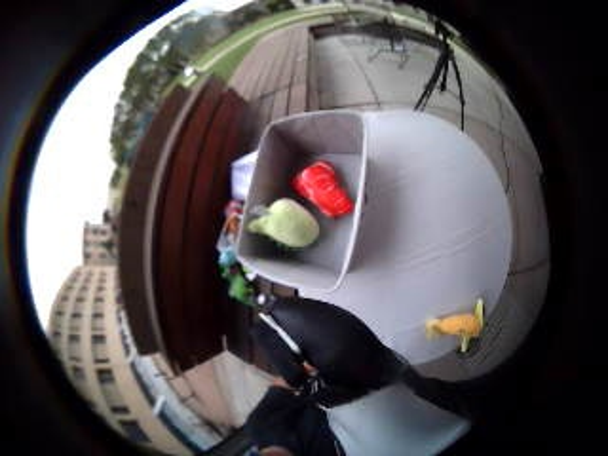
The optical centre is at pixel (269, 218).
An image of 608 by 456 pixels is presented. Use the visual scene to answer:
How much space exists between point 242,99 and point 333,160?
136.5 cm

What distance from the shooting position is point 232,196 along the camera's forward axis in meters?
1.045

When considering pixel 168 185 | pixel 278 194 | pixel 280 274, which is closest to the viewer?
pixel 280 274

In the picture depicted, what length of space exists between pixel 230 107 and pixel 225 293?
1582 mm

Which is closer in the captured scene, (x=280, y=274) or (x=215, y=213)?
(x=280, y=274)

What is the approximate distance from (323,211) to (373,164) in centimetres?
20.0

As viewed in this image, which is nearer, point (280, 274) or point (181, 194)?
point (280, 274)

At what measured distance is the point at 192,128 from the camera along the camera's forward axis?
88.4 centimetres

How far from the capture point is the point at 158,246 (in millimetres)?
766

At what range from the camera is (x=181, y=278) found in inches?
33.72

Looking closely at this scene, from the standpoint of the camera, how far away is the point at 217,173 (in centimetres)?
106.1

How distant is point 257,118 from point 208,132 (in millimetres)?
448

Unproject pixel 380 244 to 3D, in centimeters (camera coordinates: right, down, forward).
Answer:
(27.4, 6.4, 30.7)

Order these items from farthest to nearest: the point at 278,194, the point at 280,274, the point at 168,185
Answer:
the point at 168,185, the point at 278,194, the point at 280,274

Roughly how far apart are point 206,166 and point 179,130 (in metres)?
0.339

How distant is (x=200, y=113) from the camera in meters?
0.908

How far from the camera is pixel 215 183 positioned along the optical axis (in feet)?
3.451

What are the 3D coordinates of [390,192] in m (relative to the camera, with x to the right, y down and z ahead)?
(0.306, -0.065, 0.306)

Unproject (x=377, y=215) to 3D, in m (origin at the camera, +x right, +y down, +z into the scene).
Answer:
(0.269, -0.007, 0.320)

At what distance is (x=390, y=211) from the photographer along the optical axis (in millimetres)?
303

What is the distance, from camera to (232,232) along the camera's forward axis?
91.3cm

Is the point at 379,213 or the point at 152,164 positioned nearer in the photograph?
the point at 379,213

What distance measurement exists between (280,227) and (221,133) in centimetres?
110.5
